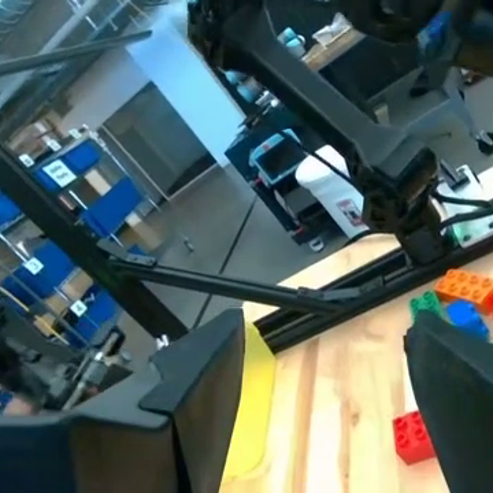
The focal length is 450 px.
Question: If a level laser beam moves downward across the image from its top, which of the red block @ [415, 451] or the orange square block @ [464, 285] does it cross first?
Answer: the orange square block

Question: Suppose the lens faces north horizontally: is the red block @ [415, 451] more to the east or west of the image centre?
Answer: east

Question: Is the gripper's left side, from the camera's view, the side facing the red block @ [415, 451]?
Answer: no

